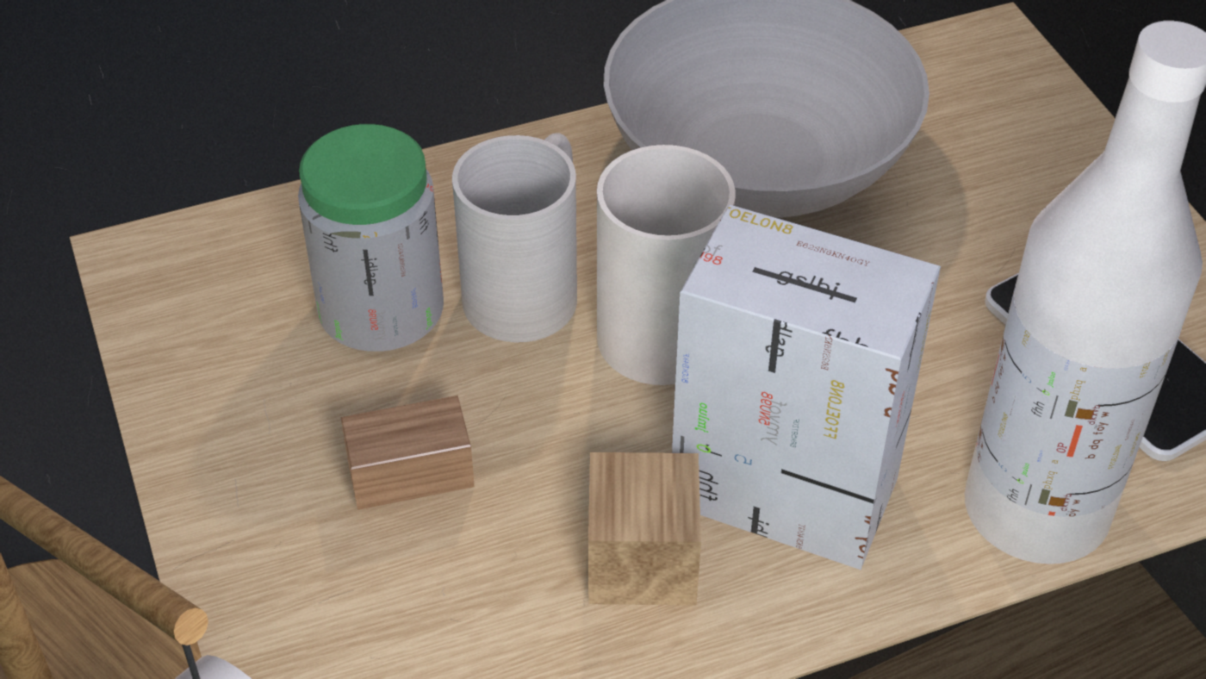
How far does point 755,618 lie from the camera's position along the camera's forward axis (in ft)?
2.894

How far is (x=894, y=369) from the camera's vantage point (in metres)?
0.788

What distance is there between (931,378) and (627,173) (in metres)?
0.205

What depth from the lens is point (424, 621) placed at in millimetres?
880

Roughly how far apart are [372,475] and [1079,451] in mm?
348

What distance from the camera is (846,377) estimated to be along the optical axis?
2.640 feet

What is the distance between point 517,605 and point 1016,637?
2.896 ft

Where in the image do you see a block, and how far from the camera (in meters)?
(408, 451), 0.907 meters

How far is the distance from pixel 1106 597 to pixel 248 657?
3.411ft

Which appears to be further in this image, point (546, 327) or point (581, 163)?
point (581, 163)

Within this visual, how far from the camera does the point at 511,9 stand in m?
1.213

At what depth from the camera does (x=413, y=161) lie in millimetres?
937

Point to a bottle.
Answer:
(1094, 321)

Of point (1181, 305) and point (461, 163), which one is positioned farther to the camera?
point (461, 163)

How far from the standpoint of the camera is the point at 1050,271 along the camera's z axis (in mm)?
778

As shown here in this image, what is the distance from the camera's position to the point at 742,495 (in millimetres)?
897

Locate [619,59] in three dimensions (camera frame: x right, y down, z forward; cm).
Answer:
(1.0, -17.0, 108.4)

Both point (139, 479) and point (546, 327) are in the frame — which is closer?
point (139, 479)

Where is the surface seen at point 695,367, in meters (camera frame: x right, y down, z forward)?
(0.044, 0.013, 0.842)
